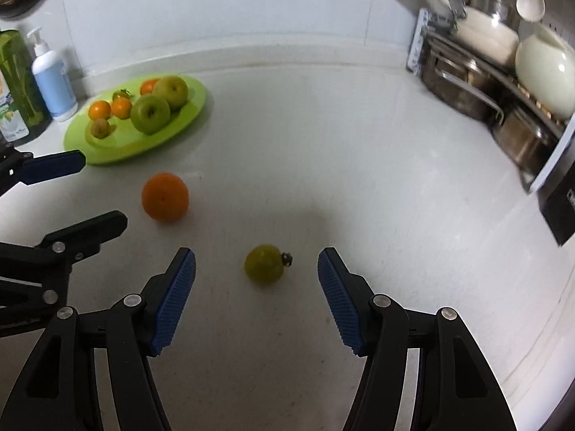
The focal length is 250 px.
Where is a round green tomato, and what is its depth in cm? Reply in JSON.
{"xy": [265, 264], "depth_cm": 16.2}
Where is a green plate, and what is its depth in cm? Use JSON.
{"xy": [126, 141], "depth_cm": 28.3}
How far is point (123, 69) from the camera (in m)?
0.384
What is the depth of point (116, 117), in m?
0.325
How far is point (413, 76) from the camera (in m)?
0.457
